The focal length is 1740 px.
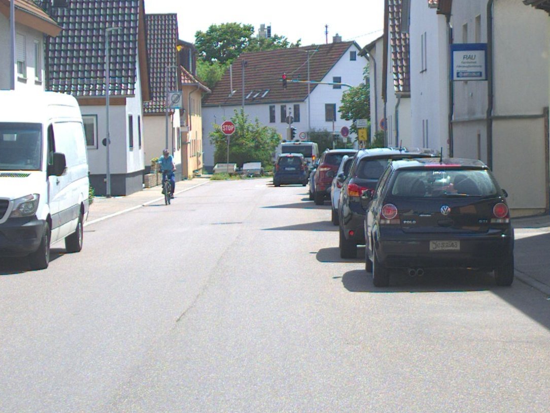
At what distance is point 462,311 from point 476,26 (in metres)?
27.1

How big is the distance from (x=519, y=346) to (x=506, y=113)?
23.2m

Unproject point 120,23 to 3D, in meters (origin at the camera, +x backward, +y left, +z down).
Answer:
(-69.95, 6.22, -7.33)

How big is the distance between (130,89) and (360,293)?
5005cm

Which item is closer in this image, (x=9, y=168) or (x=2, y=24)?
(x=9, y=168)

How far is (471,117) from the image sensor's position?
4471 cm

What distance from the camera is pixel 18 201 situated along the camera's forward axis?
2388 cm

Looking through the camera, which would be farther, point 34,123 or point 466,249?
point 34,123

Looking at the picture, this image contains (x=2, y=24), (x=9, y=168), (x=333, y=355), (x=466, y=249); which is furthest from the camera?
(x=2, y=24)

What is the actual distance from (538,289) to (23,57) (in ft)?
103

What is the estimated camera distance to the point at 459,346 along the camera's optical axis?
13.7 m

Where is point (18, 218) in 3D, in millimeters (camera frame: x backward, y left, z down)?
(-23858, 3522, 162)

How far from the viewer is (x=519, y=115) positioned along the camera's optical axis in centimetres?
3634

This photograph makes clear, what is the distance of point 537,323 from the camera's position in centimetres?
1537

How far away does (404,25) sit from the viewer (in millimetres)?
72736

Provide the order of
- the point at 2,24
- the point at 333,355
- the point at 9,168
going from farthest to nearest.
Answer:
the point at 2,24
the point at 9,168
the point at 333,355

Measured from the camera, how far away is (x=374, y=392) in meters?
11.1

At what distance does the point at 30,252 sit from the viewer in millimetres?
24181

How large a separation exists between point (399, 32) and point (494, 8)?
114 feet

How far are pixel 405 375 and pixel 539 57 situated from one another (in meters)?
25.1

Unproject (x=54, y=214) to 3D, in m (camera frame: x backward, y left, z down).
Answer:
(-24.38, 3.09, 0.10)

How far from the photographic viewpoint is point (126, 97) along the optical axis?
2679 inches
